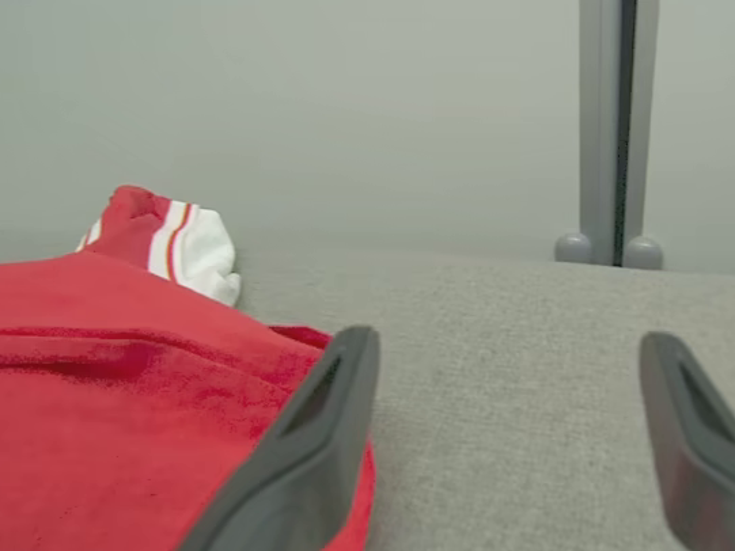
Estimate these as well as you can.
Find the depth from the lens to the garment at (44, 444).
202 millimeters.
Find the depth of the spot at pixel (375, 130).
689 millimeters.
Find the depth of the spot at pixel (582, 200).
626 millimeters.
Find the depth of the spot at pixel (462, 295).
352 millimeters.
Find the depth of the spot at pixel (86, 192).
915 millimeters.
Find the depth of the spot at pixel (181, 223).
432 millimeters.
